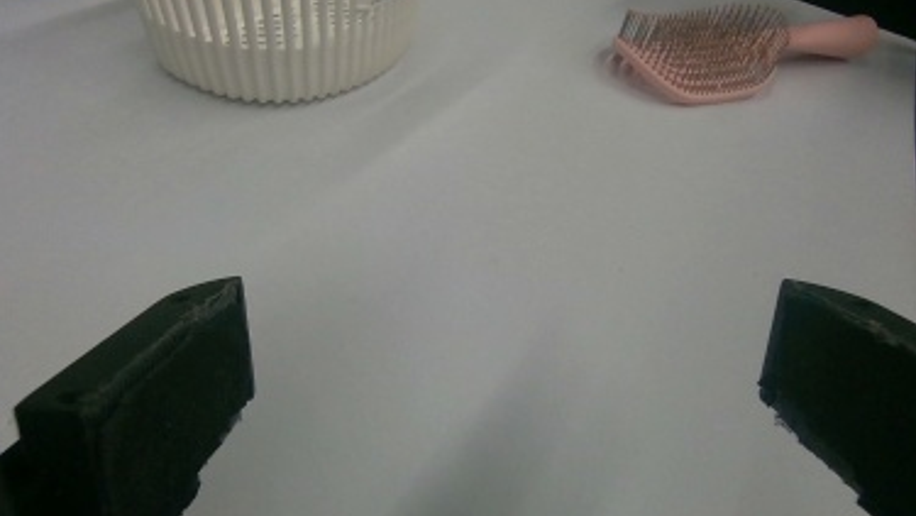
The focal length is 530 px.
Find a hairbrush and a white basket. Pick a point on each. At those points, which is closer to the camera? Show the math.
Hairbrush: pixel (704, 52), depth ≈ 34.7 cm
White basket: pixel (269, 35), depth ≈ 23.0 cm
Comparison: 23.0 < 34.7
Closer to the camera: white basket
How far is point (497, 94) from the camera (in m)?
0.301
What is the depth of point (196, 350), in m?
0.073
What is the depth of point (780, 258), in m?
0.248
